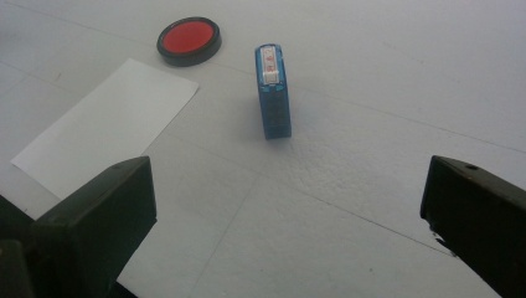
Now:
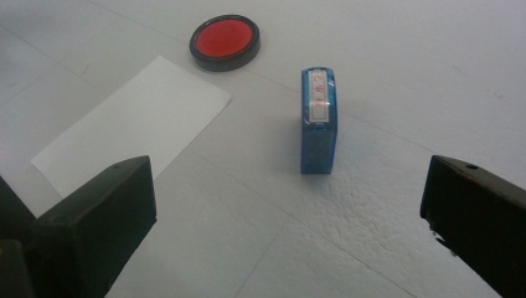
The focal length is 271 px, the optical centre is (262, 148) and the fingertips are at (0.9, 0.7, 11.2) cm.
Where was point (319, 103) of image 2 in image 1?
[270, 70]
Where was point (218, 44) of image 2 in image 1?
[183, 42]
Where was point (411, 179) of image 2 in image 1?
[357, 132]
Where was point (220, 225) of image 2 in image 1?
[198, 190]
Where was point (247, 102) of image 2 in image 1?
[214, 88]
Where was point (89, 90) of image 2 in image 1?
[64, 94]
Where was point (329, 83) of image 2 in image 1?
[277, 55]
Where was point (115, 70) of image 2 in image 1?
[88, 74]
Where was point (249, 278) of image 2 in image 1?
[228, 228]
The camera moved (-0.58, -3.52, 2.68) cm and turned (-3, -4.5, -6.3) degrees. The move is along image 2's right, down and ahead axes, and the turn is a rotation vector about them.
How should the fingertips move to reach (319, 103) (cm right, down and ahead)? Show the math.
In image 1: (270, 70)
Lens distortion: small
With the camera's turn undone = (270, 70) rotated by (3, 4.5, 6.3) degrees = (301, 56)
Shift in y = 56 - 103 = -47 px
Pixels from centre = 56 - 148 = -92 px
Depth = (focal length · move down - pixels from centre · move ahead) / shift = (271 · (-3.52) - (-92) · 2.68) / (-47) = (-953.92 - (-246.56)) / (-47) = -707.36 / (-47) = 15.1 cm
Right of the camera = (x - centre x) · depth / focal length = (319 - 262) · 15.1 / 271 = 3.2 cm
Down from the camera = (y - centre y) · depth / focal length = (103 - 148) · 15.1 / 271 = -2.5 cm
From the fingertips = (right, down, depth) - fingertips = (3.2, -2.5, 15.1) - (0.9, 0.7, 11.2) = (2.3, -3.2, 3.9) cm
Would closing now pinch that exact spot? no
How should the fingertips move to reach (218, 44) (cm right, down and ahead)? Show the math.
In image 1: (183, 42)
Lens distortion: small
With the camera's turn undone = (183, 42) rotated by (3, 4.5, 6.3) degrees = (217, 20)
Shift in y = 20 - 44 = -24 px
Pixels from centre = 20 - 148 = -128 px
Depth = (focal length · move down - pixels from centre · move ahead) / shift = (271 · (-3.52) - (-128) · 2.68) / (-24) = (-953.92 - (-343.04)) / (-24) = -610.88 / (-24) = 25.5 cm
Right of the camera = (x - centre x) · depth / focal length = (218 - 262) · 25.5 / 271 = -4.1 cm
Down from the camera = (y - centre y) · depth / focal length = (44 - 148) · 25.5 / 271 = -9.8 cm
From the fingertips = (right, down, depth) - fingertips = (-4.1, -9.8, 25.5) - (0.9, 0.7, 11.2) = (-5.0, -10.5, 14.3) cm
Would closing now pinch that exact spot? no
